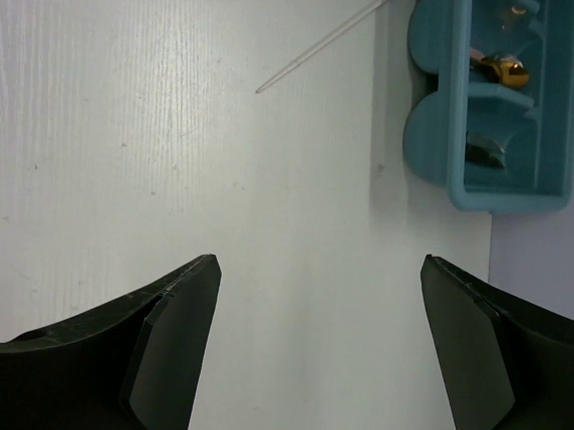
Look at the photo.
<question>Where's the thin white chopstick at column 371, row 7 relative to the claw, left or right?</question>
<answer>right</answer>
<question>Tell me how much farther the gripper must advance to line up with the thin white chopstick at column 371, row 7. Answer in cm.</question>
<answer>35.7 cm</answer>
